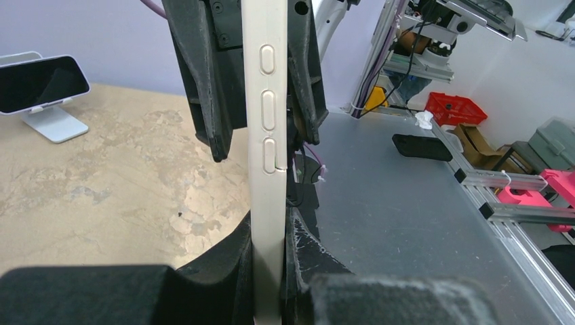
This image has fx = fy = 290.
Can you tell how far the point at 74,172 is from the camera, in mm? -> The point at 74,172 sits about 489 mm away.
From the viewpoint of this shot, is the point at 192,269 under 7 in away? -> Yes
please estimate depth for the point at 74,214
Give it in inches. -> 17.0 in, roughly.
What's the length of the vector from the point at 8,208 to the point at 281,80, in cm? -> approx 53.2 cm
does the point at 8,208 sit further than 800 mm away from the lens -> No
